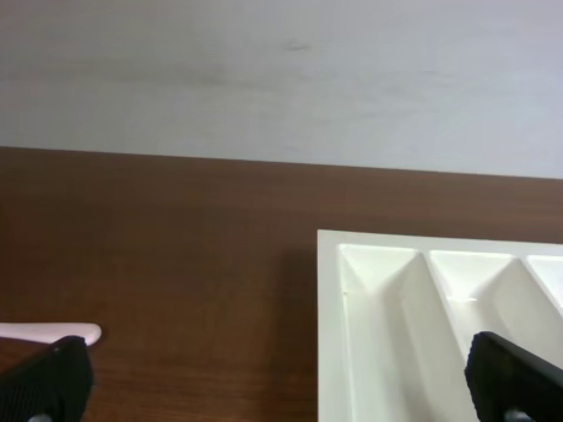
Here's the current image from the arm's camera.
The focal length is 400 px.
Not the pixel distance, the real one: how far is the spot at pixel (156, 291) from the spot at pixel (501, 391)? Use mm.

My estimate is 324 mm.

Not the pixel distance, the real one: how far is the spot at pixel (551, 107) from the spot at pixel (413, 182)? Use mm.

My estimate is 214 mm.

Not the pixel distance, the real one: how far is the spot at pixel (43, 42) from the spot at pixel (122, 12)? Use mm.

My estimate is 128 mm.

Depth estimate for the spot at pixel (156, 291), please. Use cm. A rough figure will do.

Close to 36 cm.

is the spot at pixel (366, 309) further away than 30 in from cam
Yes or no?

no

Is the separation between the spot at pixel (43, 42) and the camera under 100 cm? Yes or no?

yes

